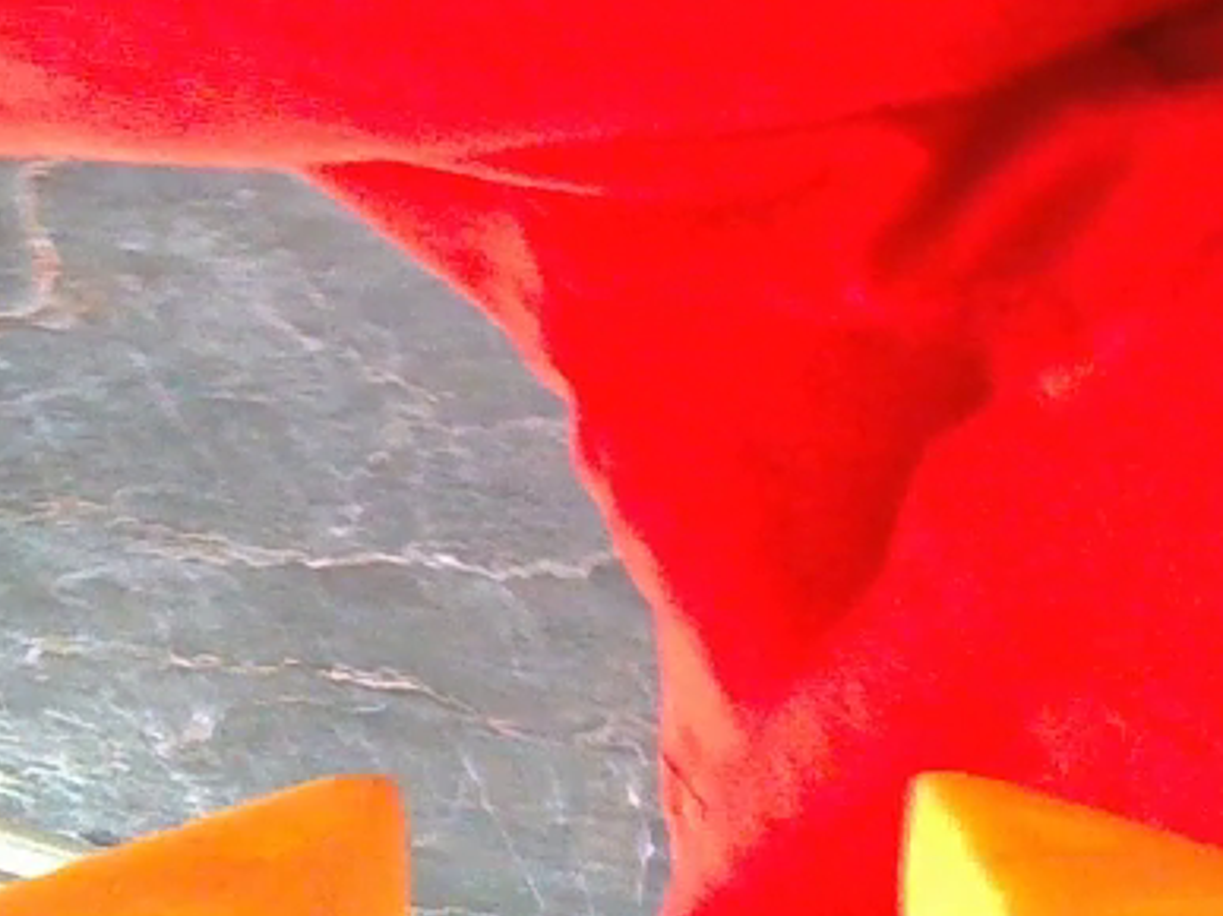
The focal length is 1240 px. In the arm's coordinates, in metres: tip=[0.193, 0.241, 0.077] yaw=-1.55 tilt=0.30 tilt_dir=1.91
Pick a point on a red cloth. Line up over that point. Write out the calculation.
Red cloth: at (1022, 90)
Where the gripper would land: (771, 503)
Gap right in the picture ≈ 0.018 m
Gap up in the picture ≈ 0.043 m
Picture right, in the arm's axes = (cos(yaw), sin(yaw)) = (cos(-1.55), sin(-1.55)) = (0.021, -1.000)
Picture up, in the arm's axes = (-sin(yaw), cos(yaw)) = (1.000, 0.021)
Move = gap right × picture right + gap up × picture up = 0.018 × (0.021, -1.000) + 0.043 × (1.000, 0.021) = (0.043, -0.017) m
Goal = tip + move = (0.193, 0.241) + (0.043, -0.017) = (0.236, 0.224) m
Distance to move = √(0.043² + (-0.017)²) = 0.046 m
Lined up before the move (within 0.02 m)? 0.046 ≥ 0.02, so no
